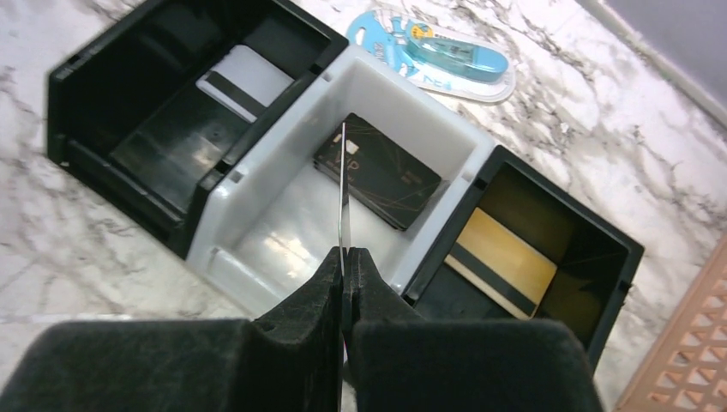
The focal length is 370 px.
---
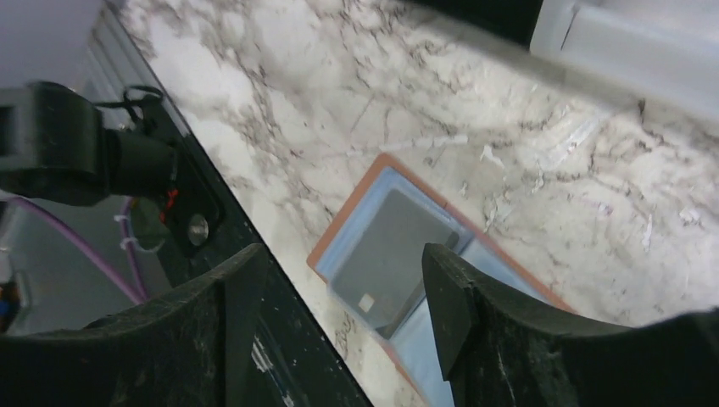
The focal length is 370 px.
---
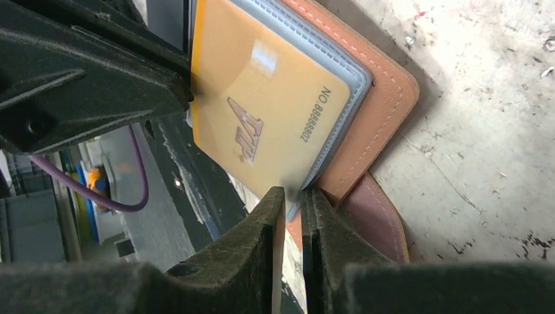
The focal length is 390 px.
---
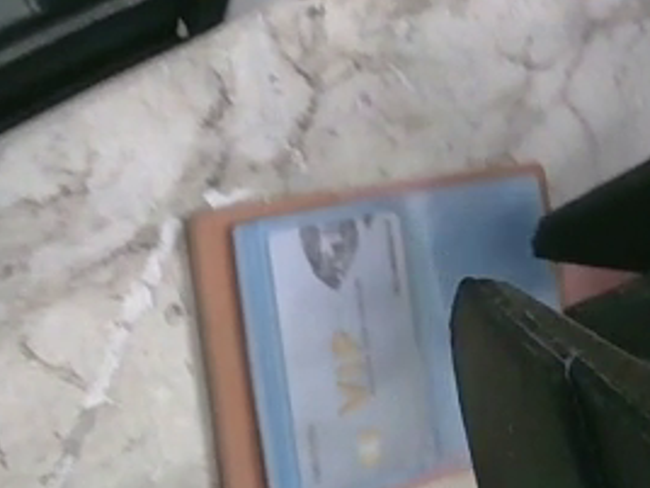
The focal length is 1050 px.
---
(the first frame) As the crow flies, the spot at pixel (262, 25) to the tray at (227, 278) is 19.1 cm.
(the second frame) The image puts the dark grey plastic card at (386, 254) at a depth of 24.4 cm.
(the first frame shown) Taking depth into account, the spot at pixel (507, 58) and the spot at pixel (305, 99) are 24.2 cm apart.
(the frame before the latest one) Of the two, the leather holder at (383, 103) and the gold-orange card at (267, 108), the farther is the gold-orange card.
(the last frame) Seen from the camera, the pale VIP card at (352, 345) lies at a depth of 34.9 cm.
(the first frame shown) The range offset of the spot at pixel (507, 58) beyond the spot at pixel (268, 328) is 30.0 cm.
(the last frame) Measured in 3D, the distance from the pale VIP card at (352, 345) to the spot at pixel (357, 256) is 2.9 cm.
